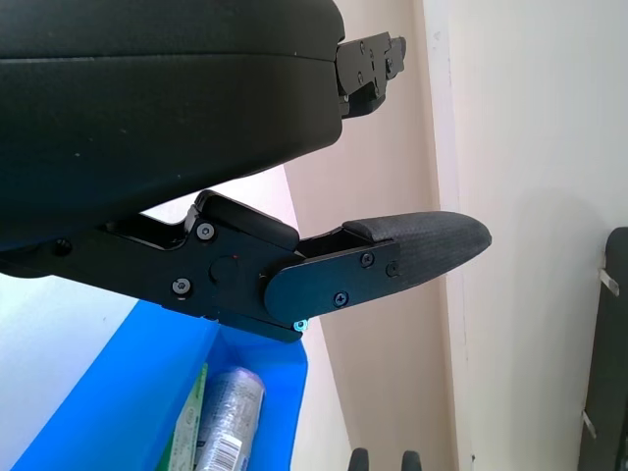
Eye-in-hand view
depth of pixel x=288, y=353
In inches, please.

14.0 inches.

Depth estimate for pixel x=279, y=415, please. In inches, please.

12.6 inches.

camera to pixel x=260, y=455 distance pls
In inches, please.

11.5 inches.

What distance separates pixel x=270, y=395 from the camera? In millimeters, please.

334 millimeters.

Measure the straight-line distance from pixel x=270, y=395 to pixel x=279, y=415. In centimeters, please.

2.0 centimeters.

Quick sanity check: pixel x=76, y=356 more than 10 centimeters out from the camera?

Yep.

